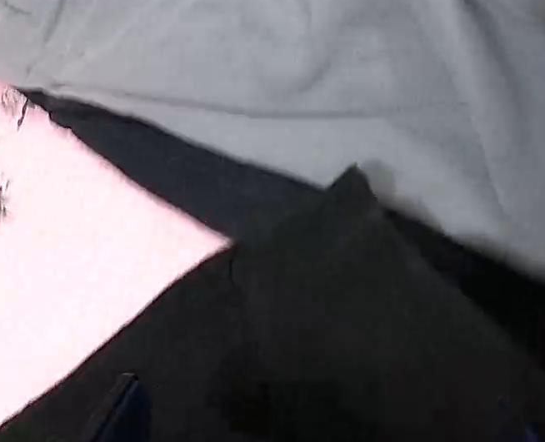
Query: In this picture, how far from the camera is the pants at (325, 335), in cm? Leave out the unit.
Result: 13.6
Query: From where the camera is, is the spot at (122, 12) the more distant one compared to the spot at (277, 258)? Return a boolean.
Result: True
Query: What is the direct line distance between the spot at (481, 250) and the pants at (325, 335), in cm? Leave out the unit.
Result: 4.8
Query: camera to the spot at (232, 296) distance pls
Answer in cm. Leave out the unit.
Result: 16.7
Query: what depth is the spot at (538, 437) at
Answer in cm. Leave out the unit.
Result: 8.0
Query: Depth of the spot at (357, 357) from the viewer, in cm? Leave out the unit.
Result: 12.9
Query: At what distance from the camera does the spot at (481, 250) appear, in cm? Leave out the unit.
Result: 11.6
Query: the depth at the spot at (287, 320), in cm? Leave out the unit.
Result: 14.6
